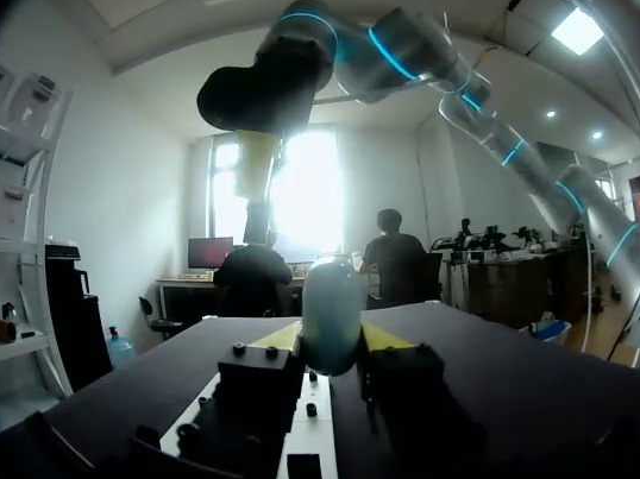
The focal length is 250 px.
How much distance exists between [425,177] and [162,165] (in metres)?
3.110

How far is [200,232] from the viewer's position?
277.3cm

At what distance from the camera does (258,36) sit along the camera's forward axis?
4.470ft

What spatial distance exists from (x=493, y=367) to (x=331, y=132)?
9.779 feet

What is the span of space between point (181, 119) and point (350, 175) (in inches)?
81.90

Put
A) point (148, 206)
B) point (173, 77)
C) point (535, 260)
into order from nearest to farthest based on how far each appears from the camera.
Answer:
point (535, 260) < point (173, 77) < point (148, 206)

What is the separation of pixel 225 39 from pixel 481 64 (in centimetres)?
231.1

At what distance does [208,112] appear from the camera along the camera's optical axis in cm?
19.7

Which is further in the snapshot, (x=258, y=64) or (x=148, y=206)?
(x=148, y=206)

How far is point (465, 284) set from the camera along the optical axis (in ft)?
6.339

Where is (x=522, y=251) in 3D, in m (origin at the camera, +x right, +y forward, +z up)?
(1.512, 1.420, -0.107)

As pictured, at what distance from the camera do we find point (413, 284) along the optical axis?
166.7cm

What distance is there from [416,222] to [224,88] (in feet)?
9.744

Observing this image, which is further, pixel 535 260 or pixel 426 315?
pixel 535 260

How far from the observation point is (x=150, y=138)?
1.948 metres

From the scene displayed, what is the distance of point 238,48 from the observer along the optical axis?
4.751 ft

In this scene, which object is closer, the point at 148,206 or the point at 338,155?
the point at 148,206

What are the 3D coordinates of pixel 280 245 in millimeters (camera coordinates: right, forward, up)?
(-399, 2492, -61)

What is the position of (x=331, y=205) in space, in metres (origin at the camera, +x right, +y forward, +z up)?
(0.126, 2.798, 0.388)

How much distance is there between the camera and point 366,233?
280.1 cm

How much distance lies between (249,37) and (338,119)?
156.9 centimetres

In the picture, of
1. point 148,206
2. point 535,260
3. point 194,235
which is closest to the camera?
point 535,260

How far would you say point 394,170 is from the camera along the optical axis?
2870 millimetres
